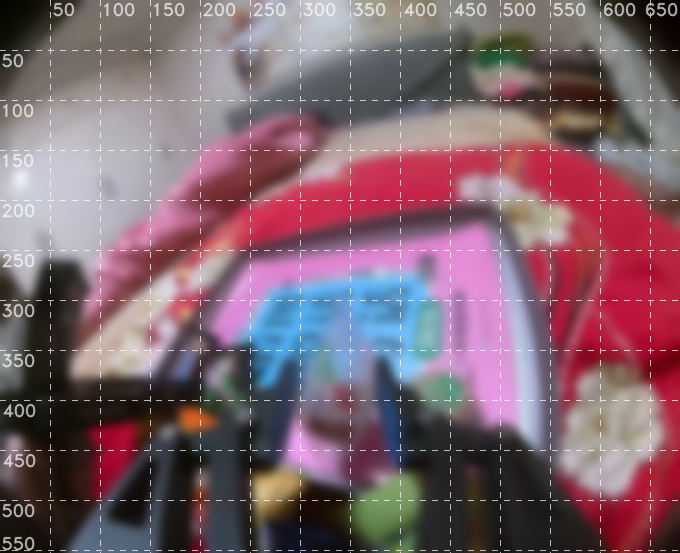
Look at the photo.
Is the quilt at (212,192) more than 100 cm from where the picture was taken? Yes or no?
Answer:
No
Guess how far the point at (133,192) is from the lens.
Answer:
~175.3 cm
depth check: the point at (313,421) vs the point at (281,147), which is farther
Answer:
The point at (281,147)
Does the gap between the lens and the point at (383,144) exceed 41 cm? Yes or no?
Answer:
Yes
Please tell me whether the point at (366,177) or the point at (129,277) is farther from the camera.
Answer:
The point at (129,277)
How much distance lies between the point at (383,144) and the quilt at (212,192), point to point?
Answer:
~54.3 cm
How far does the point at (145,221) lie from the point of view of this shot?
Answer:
~70.3 cm
